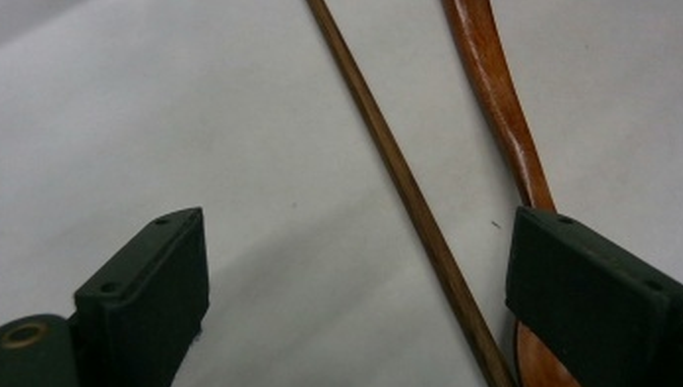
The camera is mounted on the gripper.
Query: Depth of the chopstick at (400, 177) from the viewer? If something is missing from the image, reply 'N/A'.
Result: 141 mm.
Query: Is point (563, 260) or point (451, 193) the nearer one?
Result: Point (563, 260).
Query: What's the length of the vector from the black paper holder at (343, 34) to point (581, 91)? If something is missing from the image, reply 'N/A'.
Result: N/A
